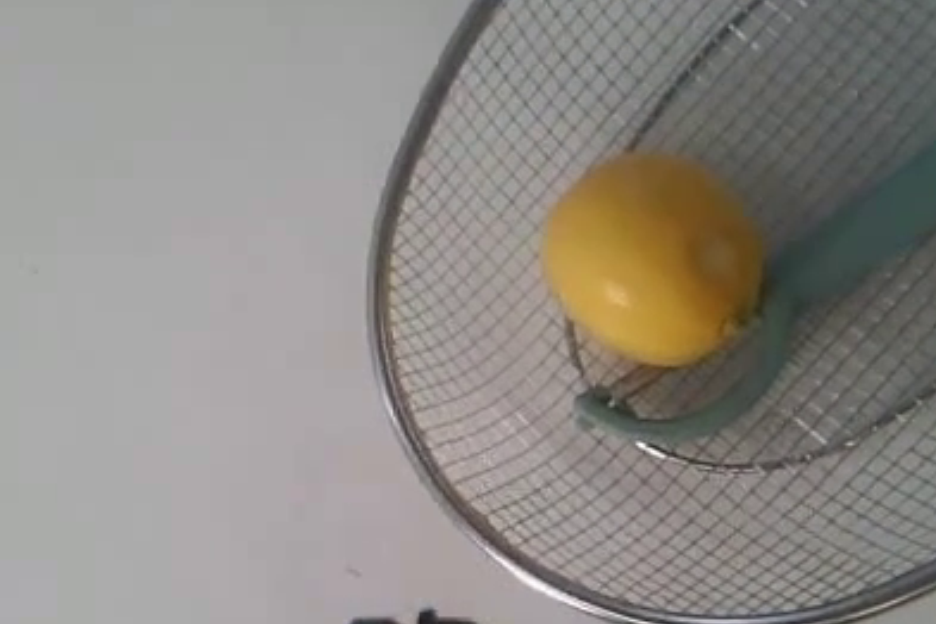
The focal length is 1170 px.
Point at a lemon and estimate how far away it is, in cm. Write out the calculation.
Pixel: (651, 244)
Edge pixels: (579, 183), (730, 335)
Size in the image = sqrt((730 - 579)**2 + (335 - 183)**2) = 214 px
True size ~ 5.9 cm
Depth = focal length * true size / size in the image = 1170 * 5.9 / 214 = 32.3 cm
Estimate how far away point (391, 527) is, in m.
0.39
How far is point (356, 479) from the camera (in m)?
0.40
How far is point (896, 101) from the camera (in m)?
0.36
